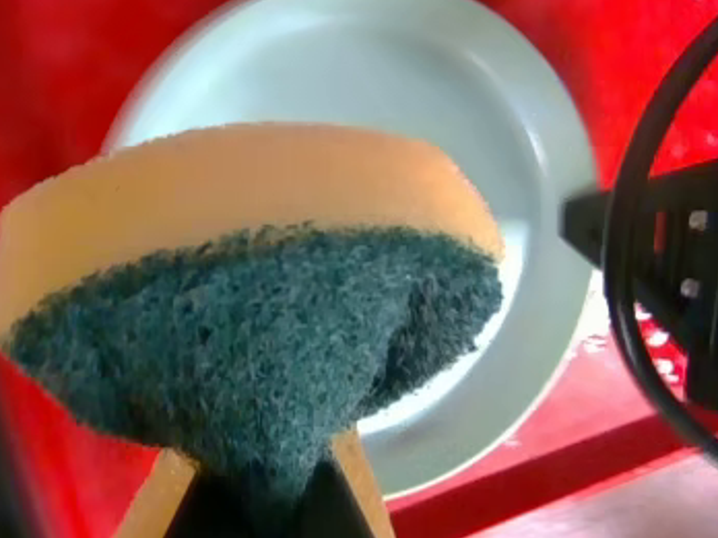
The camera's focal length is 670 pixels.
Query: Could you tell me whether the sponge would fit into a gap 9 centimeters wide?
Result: yes
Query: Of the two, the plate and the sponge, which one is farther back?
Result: the plate
